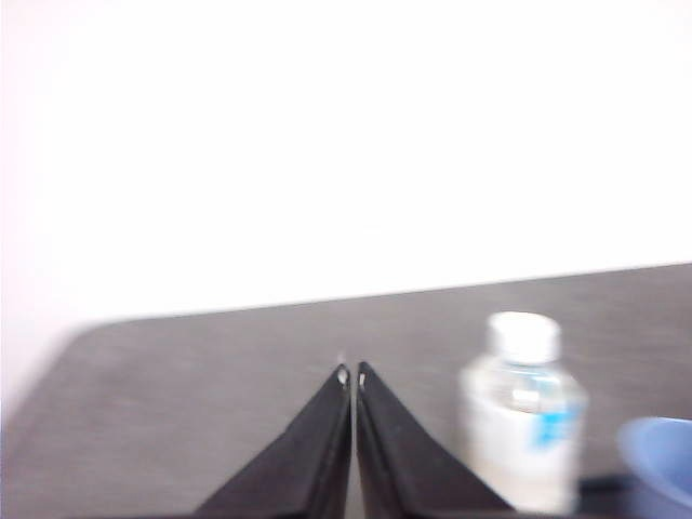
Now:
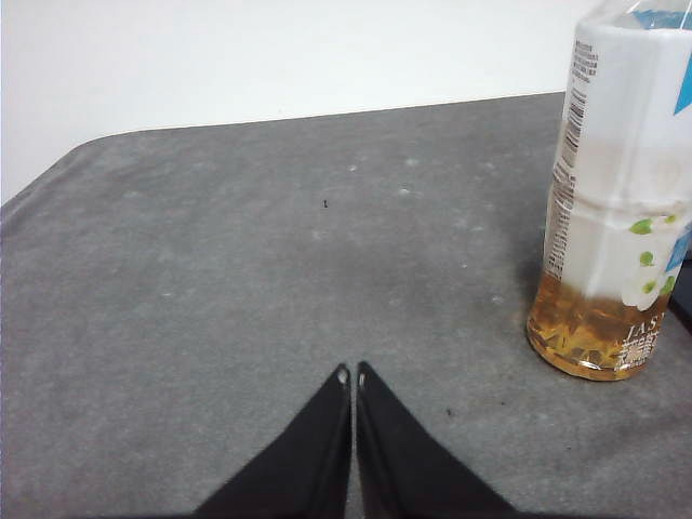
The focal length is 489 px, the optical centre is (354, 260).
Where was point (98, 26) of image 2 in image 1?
[91, 240]
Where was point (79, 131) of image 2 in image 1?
[62, 323]
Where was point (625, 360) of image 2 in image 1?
out of view
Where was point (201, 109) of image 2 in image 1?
[177, 302]
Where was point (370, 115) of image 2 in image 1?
[325, 304]
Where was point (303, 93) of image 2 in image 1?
[268, 287]
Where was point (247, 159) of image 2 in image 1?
[218, 357]
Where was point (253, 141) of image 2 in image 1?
[223, 334]
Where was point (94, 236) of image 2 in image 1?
[83, 455]
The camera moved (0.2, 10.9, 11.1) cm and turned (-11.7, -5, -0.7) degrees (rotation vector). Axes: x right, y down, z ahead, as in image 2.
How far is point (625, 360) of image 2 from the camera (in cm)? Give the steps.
Same point in image 1: out of view, so can't triangulate
Depth by eye: about 25.6 cm
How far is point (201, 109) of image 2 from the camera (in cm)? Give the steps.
Same point in image 1: (177, 302)
Lens distortion: small
With the camera's turn undone = (177, 302) rotated by (11.7, 5, 0.7) degrees = (224, 200)
Disparity in y = 200 - 109 = 91 px
Pixels from centre = 200 - 260 = -60 px
Depth = (focal length * move down - pixels from centre * move ahead) / disparity = (489 * 10.9 - (-60) * 11.1) / 91 = (5330.1 - (-666)) / 91 = 5996.1 / 91 = 65.9 cm
